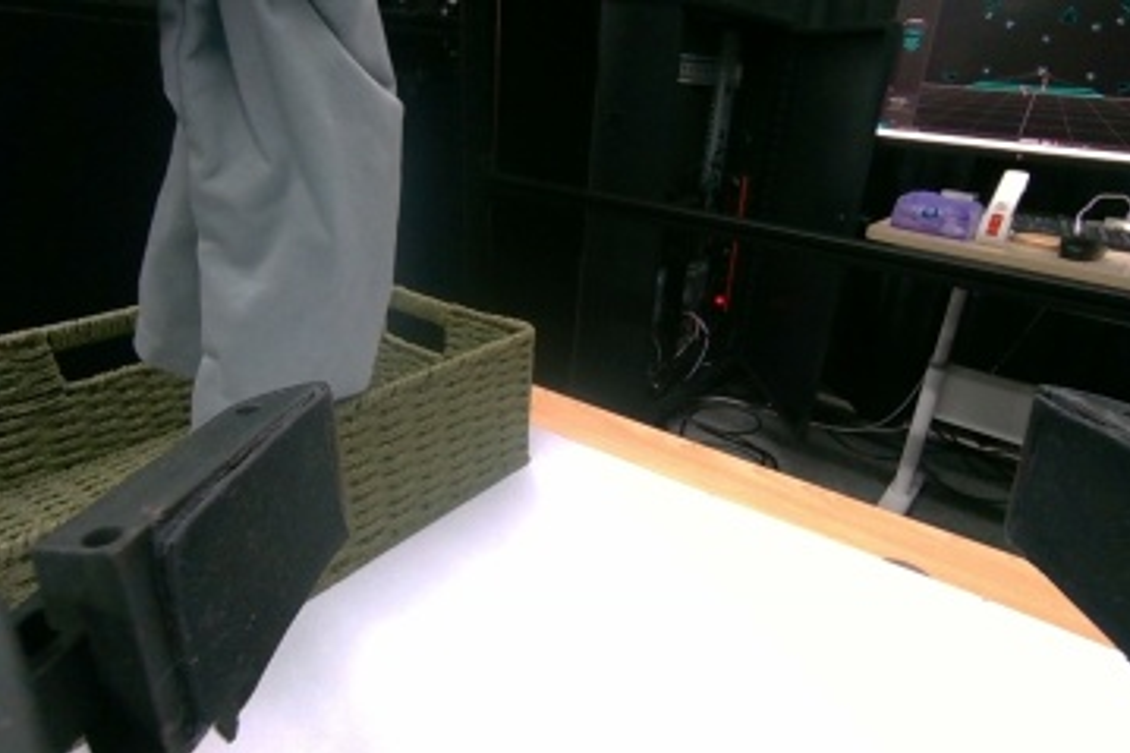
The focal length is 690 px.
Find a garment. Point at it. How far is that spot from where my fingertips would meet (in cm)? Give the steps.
Where the fingertips would meet: pixel (666, 417), depth ≈ 11.2 cm
Garment: pixel (269, 190), depth ≈ 29.0 cm
Forward = object depth − fingertip depth = 29.0 − 11.2 = 17.8 cm
Right of the fingertips ≈ -15.5 cm
Down from the fingertips ≈ -8.6 cm
Straight-line distance = √(forward² + right² + down²) = √(17.8² + (-15.5)² + (-8.6)²) = 25.1 cm
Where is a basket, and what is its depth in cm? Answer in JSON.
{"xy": [432, 392], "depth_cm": 45.9}
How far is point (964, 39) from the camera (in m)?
1.419
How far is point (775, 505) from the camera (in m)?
0.570
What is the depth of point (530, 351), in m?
0.531
